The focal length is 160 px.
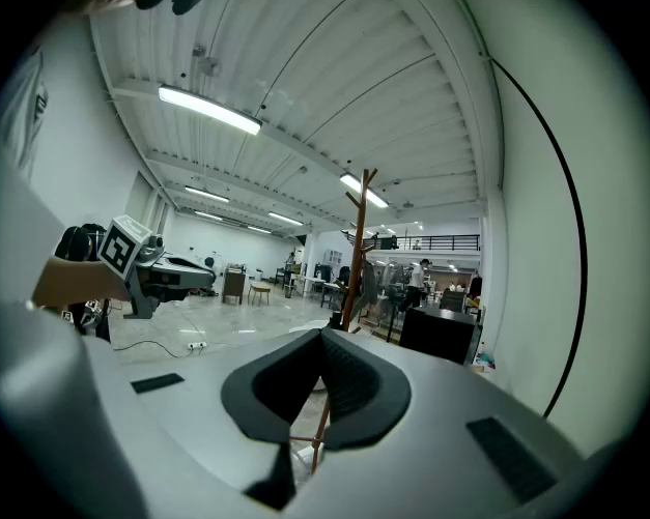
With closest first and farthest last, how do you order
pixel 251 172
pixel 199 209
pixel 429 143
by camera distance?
pixel 429 143
pixel 251 172
pixel 199 209

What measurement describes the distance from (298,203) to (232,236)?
2728 millimetres

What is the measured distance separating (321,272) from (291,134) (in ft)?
14.20

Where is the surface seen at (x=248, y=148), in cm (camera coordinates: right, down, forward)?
(-124.6, -180.1, 206.2)

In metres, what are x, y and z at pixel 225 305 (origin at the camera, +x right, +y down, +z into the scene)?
(-2.318, 1.078, 3.225)

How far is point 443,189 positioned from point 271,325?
403.6 cm

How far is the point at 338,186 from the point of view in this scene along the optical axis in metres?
3.01

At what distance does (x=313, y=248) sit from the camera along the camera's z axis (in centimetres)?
532.8

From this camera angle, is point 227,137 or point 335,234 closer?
point 227,137

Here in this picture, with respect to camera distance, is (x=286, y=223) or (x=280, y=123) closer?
(x=280, y=123)

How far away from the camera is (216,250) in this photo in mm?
4757

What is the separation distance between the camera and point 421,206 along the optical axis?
3078mm

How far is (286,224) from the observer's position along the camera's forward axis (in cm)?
526.2

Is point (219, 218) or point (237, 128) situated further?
point (219, 218)

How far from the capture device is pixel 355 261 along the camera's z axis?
666 mm

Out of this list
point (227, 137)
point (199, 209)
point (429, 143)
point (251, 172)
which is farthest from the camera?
point (199, 209)

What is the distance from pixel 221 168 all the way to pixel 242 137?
131.0 centimetres

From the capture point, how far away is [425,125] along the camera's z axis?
48.11 inches

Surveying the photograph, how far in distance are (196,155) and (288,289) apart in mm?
4635

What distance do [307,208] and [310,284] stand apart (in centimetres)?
273.8

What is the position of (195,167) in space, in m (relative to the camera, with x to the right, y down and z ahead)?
(-2.769, -1.960, 2.457)

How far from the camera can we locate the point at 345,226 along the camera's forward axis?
504.2 centimetres

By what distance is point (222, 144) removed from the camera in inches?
75.38
